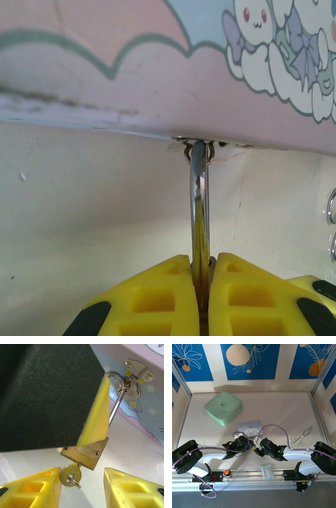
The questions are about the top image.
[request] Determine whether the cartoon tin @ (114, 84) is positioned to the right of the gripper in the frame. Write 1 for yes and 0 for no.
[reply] 0
